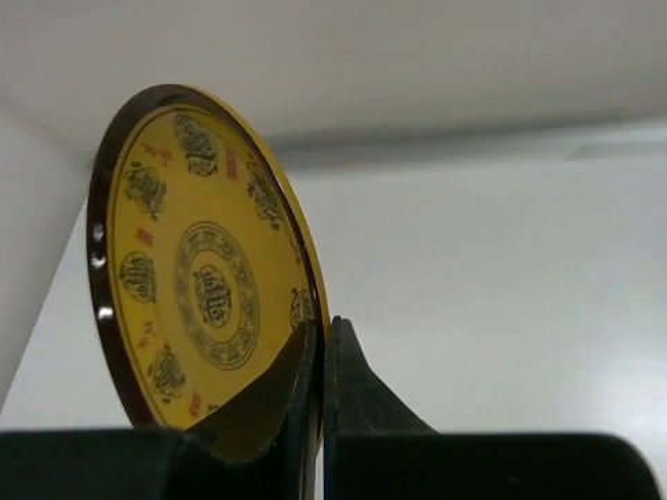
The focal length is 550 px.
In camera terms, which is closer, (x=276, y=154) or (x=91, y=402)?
(x=91, y=402)

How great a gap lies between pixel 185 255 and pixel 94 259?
0.03m

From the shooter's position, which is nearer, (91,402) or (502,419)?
(502,419)

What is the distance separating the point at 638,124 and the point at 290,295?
0.42 metres

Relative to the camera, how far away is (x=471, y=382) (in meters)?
0.41

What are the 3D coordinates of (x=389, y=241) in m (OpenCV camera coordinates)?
(0.051, -0.007, 0.500)

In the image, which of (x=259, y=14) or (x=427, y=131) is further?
(x=427, y=131)

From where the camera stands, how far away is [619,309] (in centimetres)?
39.5

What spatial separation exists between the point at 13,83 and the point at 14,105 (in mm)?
44

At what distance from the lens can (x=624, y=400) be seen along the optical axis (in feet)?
1.20

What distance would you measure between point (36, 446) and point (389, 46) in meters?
0.46

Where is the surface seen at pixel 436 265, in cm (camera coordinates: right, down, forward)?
(8.9, 1.3, 47.0)

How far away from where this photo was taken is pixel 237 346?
0.599ft

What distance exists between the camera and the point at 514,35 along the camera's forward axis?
0.41m

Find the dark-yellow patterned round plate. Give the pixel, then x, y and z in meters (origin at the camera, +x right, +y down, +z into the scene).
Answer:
(199,274), at (-0.046, 0.009, 0.189)

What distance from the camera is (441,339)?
1.434 ft

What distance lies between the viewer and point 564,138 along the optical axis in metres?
0.49

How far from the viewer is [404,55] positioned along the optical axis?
453mm
